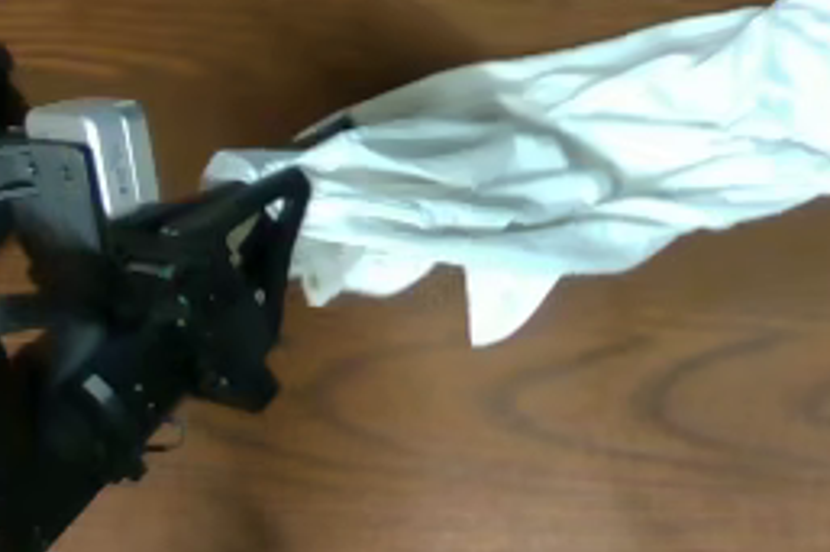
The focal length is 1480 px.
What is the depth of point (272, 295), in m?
0.61
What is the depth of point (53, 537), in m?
0.53
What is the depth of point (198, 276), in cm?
54.2
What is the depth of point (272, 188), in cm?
61.4
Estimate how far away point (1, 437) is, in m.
0.48
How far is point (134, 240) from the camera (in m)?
0.57
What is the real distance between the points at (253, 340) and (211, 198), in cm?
6.1
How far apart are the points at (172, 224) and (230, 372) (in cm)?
6.5
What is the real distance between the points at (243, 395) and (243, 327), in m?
0.04
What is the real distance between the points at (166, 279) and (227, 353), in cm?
3.6
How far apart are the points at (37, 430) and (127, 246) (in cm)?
8.2
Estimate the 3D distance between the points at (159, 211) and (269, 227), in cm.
5.1
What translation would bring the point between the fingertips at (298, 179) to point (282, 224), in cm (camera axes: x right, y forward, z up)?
-0.4, -1.3, -1.9
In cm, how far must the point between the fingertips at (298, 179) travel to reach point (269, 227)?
2.5
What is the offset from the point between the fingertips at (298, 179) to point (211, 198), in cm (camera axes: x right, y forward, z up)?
-2.9, -3.3, -0.8
